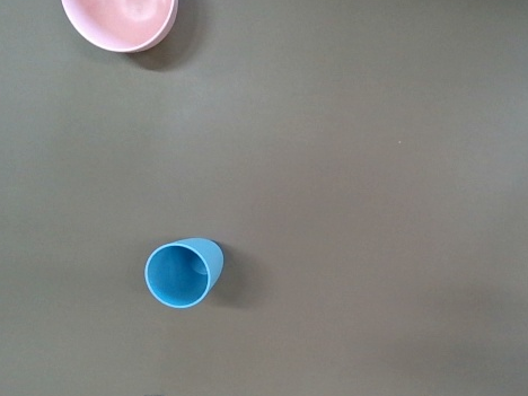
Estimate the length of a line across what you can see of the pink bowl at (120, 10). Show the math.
Actual size ≈ 12.9 cm
Edge pixels: (67, 15), (175, 15)
Apparent size = 175 - 67 = 108 px
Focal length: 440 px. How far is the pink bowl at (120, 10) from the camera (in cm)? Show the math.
Depth = focal length × actual size / apparent size = 440 × 12.9 / 108 = 52.6 cm
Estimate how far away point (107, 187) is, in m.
0.60
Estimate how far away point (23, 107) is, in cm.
58.5
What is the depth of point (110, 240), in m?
0.62
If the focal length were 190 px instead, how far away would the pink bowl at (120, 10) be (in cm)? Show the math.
Depth = focal length × actual size / apparent size = 190 × 12.9 / 108 = 22.7 cm
